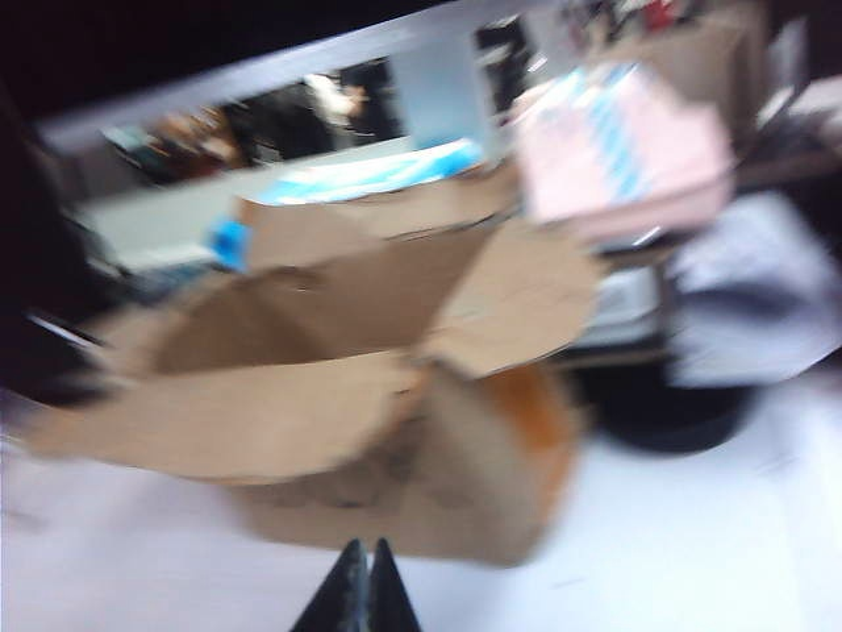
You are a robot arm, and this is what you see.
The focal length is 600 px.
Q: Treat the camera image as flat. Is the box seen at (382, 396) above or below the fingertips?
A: above
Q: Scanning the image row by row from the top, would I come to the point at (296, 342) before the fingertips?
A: yes
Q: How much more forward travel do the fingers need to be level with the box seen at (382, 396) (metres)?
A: 0.108
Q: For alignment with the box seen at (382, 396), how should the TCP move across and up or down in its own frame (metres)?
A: 0.010 to the left, 0.059 down
